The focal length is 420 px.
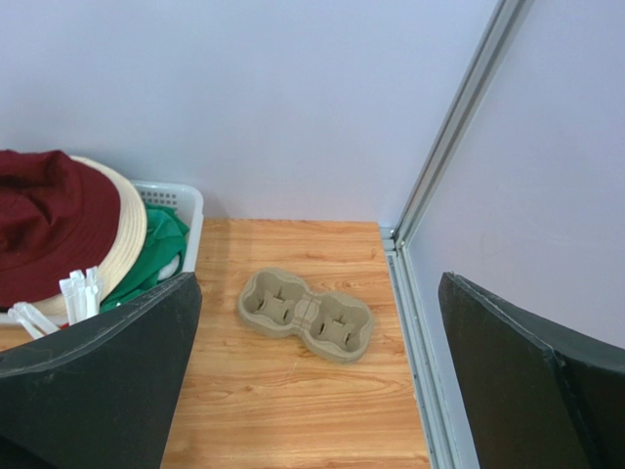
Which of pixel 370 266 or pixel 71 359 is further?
pixel 370 266

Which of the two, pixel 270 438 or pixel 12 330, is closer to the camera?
pixel 270 438

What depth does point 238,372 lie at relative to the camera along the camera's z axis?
2.144 ft

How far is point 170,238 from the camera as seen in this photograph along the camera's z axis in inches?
25.91

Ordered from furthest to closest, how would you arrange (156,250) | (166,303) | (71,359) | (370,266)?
(370,266)
(156,250)
(166,303)
(71,359)

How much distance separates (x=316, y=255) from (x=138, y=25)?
47.1 cm

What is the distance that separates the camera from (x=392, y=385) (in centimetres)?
67.3

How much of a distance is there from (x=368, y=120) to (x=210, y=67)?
9.97 inches

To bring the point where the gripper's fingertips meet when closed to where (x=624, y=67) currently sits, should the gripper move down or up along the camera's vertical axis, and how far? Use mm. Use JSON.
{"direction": "up", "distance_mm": 174}

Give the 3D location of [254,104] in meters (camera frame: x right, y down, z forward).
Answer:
(-0.087, -0.196, 0.633)

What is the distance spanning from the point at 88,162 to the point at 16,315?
0.932 feet

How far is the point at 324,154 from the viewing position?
28.51 inches

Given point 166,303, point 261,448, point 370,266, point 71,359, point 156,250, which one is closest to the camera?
point 71,359

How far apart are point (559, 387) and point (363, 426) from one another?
61.3 cm

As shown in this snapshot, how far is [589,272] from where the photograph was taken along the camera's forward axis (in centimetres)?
42.2

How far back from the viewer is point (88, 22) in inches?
20.62

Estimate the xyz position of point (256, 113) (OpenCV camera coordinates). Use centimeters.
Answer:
(-8.6, -18.5, 64.6)

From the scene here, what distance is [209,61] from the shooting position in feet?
1.884

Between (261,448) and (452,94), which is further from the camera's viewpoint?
(452,94)

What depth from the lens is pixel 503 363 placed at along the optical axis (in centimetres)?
9.7

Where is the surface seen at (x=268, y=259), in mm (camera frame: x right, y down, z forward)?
(-82, 46, 788)

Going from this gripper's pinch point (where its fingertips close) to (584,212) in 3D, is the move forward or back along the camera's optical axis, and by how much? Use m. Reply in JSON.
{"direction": "forward", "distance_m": 0.281}

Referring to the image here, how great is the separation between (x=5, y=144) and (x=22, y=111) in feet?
0.264

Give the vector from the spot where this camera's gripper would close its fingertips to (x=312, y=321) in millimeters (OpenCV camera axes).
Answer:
(-2, 119, 505)

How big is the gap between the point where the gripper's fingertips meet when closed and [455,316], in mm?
47

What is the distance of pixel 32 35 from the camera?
0.532 metres

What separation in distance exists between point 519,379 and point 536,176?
48.2 cm
